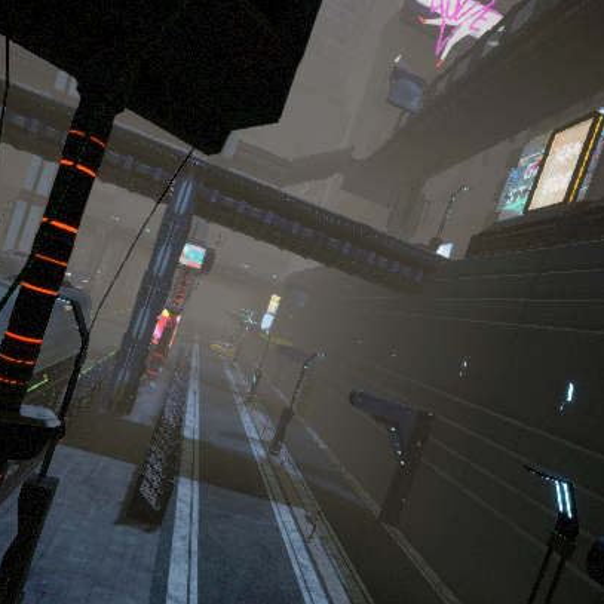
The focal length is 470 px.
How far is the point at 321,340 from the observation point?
1581 inches

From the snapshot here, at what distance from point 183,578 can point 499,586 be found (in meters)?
9.22

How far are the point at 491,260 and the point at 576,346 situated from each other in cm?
654

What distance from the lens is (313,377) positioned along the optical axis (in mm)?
36684

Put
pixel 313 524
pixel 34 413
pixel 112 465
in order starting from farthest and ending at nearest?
pixel 313 524
pixel 112 465
pixel 34 413

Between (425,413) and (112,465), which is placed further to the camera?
(425,413)

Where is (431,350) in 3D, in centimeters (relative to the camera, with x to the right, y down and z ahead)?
(596, 235, 2221)

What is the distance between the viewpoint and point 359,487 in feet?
75.7

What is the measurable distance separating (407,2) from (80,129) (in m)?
68.8

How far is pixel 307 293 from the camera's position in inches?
1904

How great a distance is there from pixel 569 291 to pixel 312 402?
23942 mm

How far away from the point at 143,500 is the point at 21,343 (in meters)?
10.5

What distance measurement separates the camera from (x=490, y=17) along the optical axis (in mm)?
63744

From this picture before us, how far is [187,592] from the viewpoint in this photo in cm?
1004

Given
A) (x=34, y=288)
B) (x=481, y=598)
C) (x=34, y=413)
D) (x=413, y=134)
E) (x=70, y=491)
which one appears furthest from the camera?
(x=413, y=134)

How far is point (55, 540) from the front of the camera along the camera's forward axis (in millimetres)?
10221

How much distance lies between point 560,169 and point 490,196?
1797cm

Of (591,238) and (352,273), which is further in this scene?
(352,273)

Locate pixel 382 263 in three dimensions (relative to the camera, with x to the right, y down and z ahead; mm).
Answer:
(3904, -1802, 23866)

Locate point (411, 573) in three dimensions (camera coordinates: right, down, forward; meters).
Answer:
(3.64, 9.05, 15.21)

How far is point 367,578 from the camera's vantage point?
45.2ft

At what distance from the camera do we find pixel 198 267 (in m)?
29.3

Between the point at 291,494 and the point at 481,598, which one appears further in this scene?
the point at 291,494
